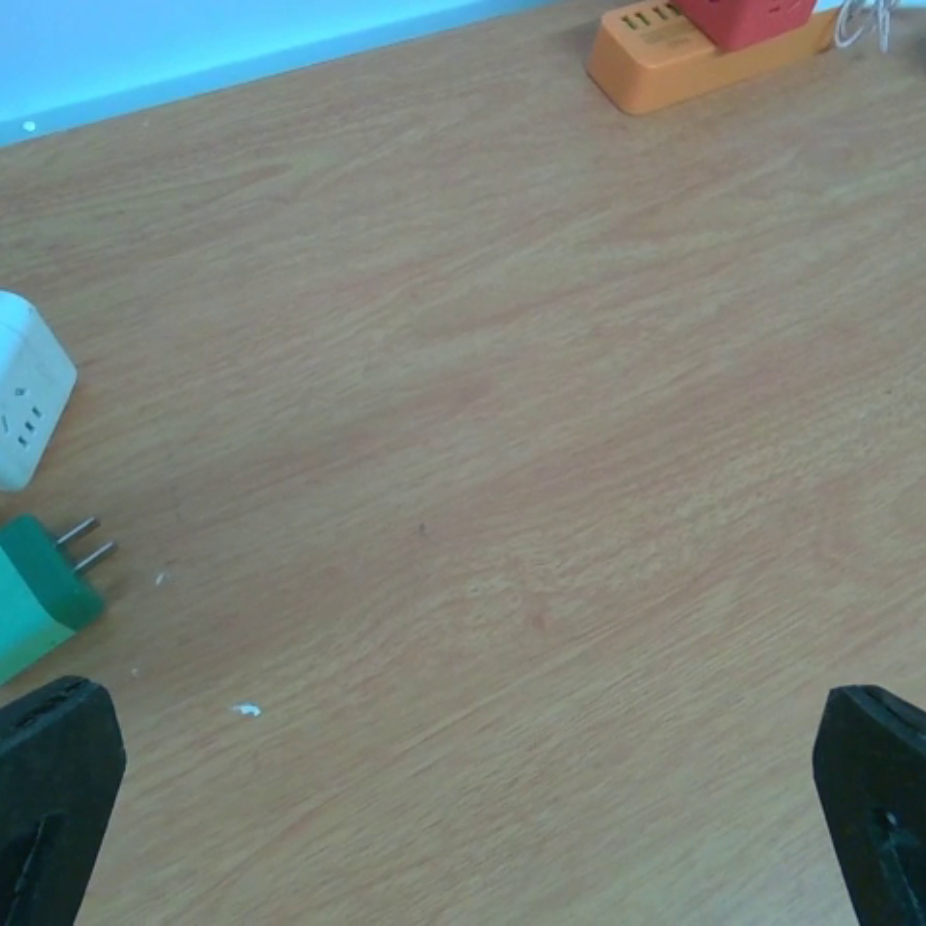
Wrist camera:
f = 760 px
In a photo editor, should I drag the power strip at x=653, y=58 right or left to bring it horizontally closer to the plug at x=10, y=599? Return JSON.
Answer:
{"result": "left"}
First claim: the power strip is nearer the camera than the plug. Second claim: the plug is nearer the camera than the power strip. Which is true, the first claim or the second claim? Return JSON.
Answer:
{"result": "the second claim"}
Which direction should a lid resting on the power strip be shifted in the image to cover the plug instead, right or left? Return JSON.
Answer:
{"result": "left"}
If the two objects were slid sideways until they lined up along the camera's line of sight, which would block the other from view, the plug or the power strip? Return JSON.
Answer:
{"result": "the plug"}
